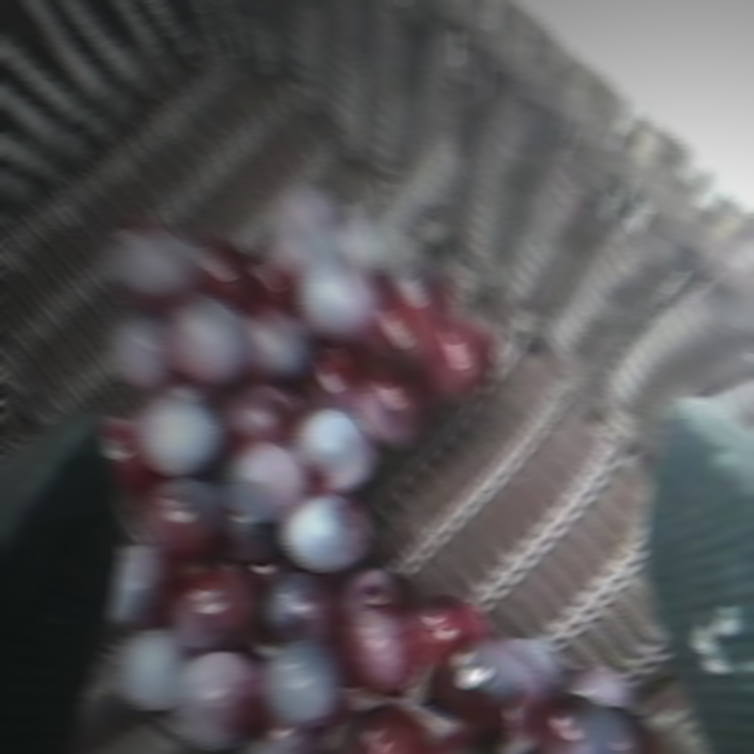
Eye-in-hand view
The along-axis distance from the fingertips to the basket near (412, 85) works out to 169 millimeters.
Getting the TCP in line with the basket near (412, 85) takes 10 millimeters right and 7 millimeters up.
